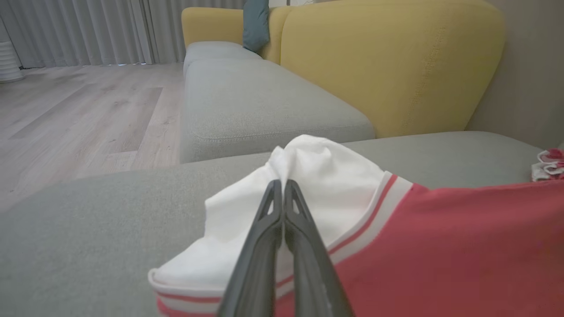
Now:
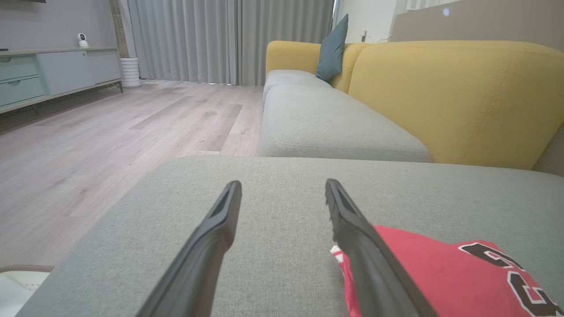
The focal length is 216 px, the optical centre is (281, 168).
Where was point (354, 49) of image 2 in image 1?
[280, 13]
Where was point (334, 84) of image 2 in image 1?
[264, 55]
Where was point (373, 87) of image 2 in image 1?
[305, 56]
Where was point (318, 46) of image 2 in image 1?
[240, 11]
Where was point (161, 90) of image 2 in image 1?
[52, 80]
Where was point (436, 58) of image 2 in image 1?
[368, 17]
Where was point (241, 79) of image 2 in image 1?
[157, 55]
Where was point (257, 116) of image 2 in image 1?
[183, 100]
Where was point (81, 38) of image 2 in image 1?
out of view
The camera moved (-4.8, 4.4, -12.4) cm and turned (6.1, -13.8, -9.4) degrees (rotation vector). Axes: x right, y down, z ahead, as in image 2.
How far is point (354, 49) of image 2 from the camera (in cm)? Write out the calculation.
In image 1: (280, 13)
Lens distortion: small
Corrected for the turn = (280, 13) rotated by (-6.1, 13.8, 9.4) degrees = (354, 46)
Shift in y = 46 - 49 = -3 px, too small to triangulate
Estimated depth ≈ 162.0 cm
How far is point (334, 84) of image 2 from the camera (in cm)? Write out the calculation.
In image 1: (264, 55)
Lens distortion: small
Corrected for the turn = (264, 55) rotated by (-6.1, 13.8, 9.4) degrees = (332, 84)
Shift in x = 332 - 334 = -2 px, too small to triangulate
Estimated depth ≈ 188.5 cm
